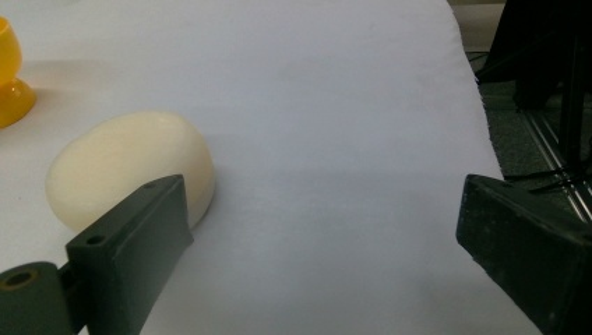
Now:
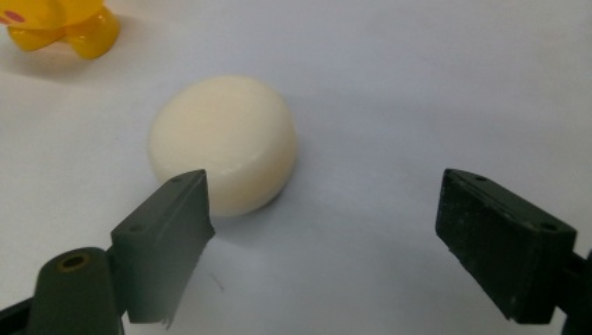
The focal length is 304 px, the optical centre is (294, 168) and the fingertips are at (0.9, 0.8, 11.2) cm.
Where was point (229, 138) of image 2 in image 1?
[141, 166]
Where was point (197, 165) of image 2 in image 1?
[107, 196]
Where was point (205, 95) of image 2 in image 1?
[117, 131]
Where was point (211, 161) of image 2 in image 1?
[122, 189]
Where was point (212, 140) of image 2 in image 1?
[123, 169]
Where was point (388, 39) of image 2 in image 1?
[299, 81]
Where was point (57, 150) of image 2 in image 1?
out of view
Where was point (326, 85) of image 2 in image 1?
[244, 122]
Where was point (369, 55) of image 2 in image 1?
[283, 94]
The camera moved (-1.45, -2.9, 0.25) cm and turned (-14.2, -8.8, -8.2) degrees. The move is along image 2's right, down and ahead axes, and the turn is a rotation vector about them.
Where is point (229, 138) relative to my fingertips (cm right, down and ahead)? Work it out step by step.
In image 1: (141, 166)
Lens distortion: small
Without the rotation = (141, 166) rotated by (14.2, 8.8, 8.2) degrees = (198, 73)
Parallax in y = 73 - 138 = -65 px
Pixels from centre = 73 - 168 = -95 px
Depth = (focal length * move down - pixels from centre * move ahead) / parallax = (304 * (-2.9) - (-95) * 0.25) / (-65) = (-881.6 - (-23.75)) / (-65) = -857.85 / (-65) = 13.2 cm
Right of the camera = (x - centre x) * depth / focal length = (229 - 294) * 13.2 / 304 = -2.8 cm
Down from the camera = (y - centre y) * depth / focal length = (138 - 168) * 13.2 / 304 = -1.3 cm
From the fingertips = (right, down, depth) - fingertips = (-2.8, -1.3, 13.2) - (0.9, 0.8, 11.2) = (-3.7, -2.1, 2.0) cm
Between the fingers? no
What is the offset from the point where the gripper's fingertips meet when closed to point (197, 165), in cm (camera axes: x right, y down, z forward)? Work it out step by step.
In image 1: (107, 196)
Lens distortion: small
Without the rotation = (107, 196) rotated by (14.2, 8.8, 8.2) degrees = (167, 99)
Parallax in y = 99 - 165 = -66 px
Pixels from centre = 99 - 168 = -69 px
Depth = (focal length * move down - pixels from centre * move ahead) / parallax = (304 * (-2.9) - (-69) * 0.25) / (-66) = (-881.6 - (-17.25)) / (-66) = -864.35 / (-66) = 13.1 cm
Right of the camera = (x - centre x) * depth / focal length = (197 - 294) * 13.1 / 304 = -4.2 cm
Down from the camera = (y - centre y) * depth / focal length = (165 - 168) * 13.1 / 304 = -0.1 cm
From the fingertips = (right, down, depth) - fingertips = (-4.2, -0.1, 13.1) - (0.9, 0.8, 11.2) = (-5.1, -0.9, 1.9) cm
Between the fingers? no
